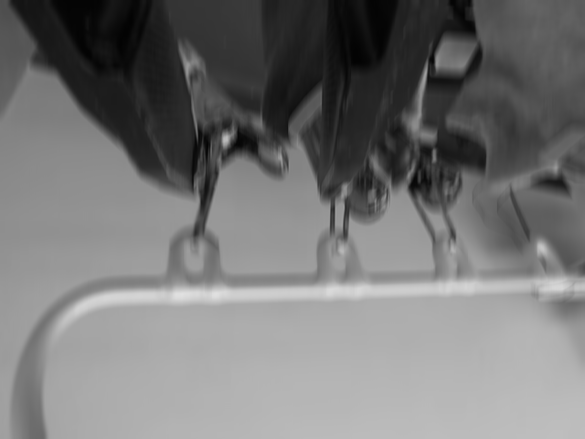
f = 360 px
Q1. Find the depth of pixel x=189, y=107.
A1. 8.9 cm

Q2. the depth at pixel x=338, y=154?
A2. 7.7 cm

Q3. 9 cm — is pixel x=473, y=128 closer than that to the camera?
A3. No

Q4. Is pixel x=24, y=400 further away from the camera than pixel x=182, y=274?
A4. No

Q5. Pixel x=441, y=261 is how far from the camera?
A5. 13.4 cm

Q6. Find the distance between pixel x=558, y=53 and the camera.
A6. 19.0 cm

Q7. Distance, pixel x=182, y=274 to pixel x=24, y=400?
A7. 4.4 cm

